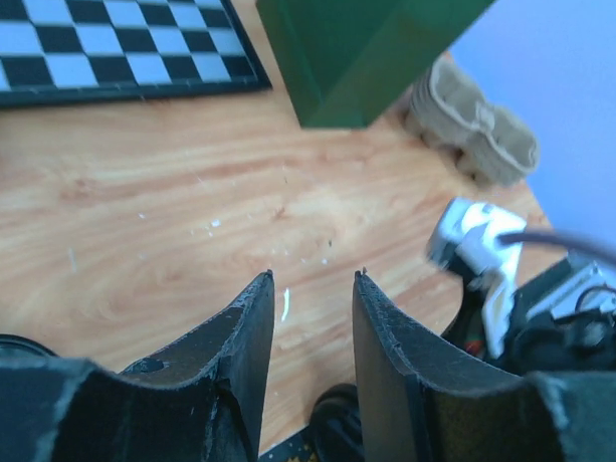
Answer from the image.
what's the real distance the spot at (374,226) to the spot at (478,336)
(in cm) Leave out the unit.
30.2
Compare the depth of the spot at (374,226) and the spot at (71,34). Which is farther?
spot at (374,226)
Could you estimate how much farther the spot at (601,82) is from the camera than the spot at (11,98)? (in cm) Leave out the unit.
31.0
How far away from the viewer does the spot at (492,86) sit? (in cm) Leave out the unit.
81.7
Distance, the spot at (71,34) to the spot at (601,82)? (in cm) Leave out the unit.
74.6
